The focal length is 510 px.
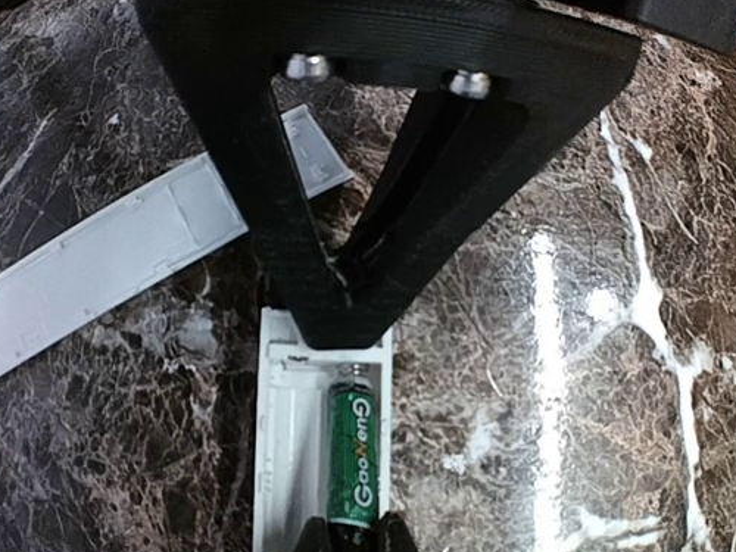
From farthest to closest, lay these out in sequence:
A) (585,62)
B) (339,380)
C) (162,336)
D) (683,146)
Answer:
(683,146) → (162,336) → (339,380) → (585,62)

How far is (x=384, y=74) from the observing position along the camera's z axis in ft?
0.194

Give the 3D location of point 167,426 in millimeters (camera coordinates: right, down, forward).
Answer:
(-52, 40, 121)

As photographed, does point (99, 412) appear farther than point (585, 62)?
Yes

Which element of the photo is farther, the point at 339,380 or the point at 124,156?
the point at 124,156

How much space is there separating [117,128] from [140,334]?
0.225 feet

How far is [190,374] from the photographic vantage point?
0.412 ft

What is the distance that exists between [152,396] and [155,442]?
1.2 centimetres

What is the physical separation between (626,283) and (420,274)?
8.7 cm

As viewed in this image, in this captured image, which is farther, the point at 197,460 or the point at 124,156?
the point at 124,156

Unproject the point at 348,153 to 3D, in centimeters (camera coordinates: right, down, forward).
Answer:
(-0.6, -3.6, 14.7)

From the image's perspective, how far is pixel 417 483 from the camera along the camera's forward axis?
122mm

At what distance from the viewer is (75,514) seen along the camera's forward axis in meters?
0.111

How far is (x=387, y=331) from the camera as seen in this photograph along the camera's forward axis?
0.372 ft

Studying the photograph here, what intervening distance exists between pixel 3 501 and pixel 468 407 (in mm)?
136

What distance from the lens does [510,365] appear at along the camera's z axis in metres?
0.133

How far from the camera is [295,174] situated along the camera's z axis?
70mm

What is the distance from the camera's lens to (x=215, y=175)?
13.8 centimetres

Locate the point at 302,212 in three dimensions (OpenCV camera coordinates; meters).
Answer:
(-0.010, -0.010, 0.076)

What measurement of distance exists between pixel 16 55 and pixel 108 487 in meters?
0.164

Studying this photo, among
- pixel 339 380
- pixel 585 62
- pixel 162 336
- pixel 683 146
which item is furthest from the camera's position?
pixel 683 146

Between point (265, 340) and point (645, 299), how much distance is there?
113mm

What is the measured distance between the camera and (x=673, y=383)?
0.134 metres
